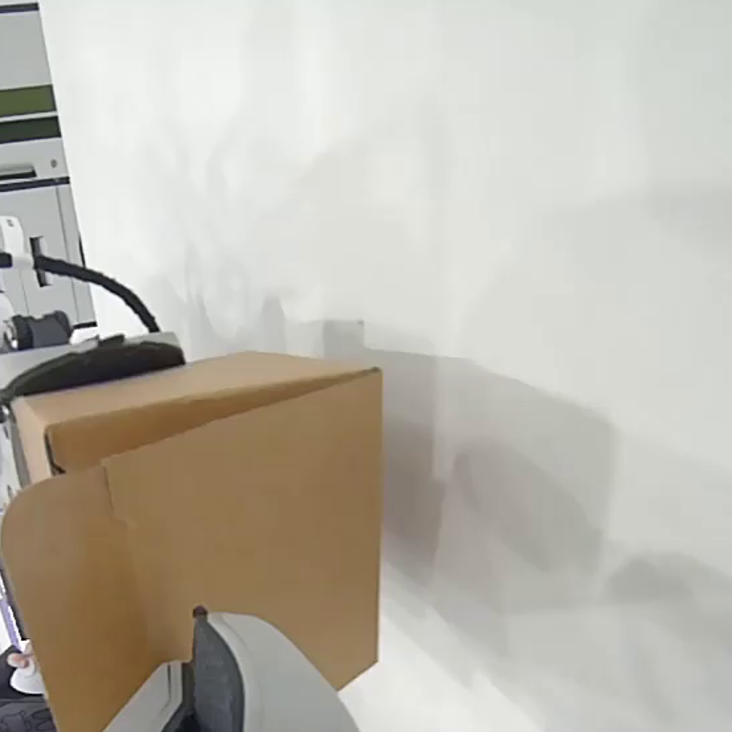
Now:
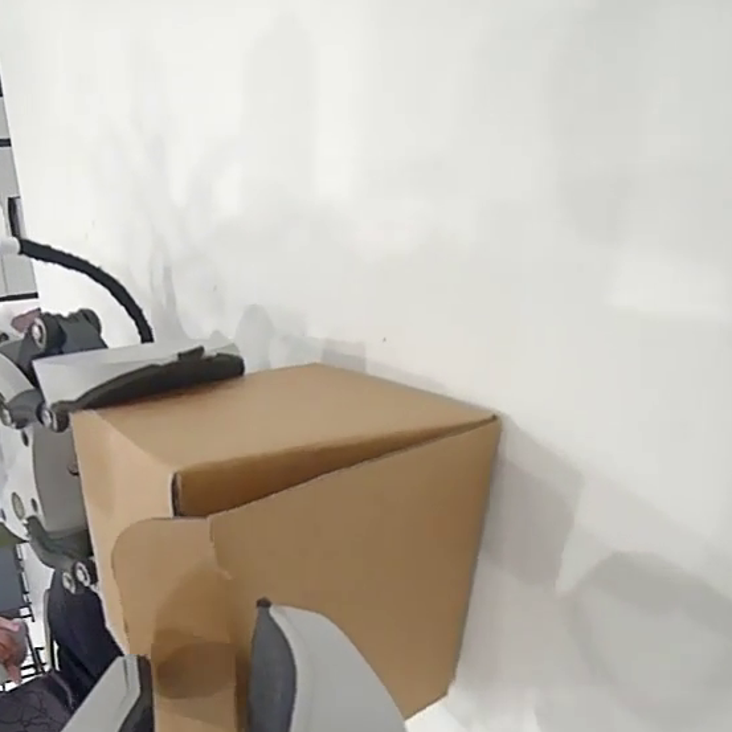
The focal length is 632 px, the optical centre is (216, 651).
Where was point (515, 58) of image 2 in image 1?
[454, 42]
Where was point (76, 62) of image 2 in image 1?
[119, 94]
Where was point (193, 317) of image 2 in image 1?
[222, 316]
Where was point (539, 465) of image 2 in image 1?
[500, 410]
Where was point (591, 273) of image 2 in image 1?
[525, 224]
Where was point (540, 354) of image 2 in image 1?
[493, 305]
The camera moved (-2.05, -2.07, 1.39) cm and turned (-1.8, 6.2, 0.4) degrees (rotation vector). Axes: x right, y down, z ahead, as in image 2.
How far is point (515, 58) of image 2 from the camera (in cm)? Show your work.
In image 1: (454, 42)
Lens distortion: too large to triangulate
Depth ≈ 11.0 cm
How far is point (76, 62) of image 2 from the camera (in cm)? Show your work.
In image 1: (119, 94)
Lens distortion: too large to triangulate
Depth ≈ 31.8 cm
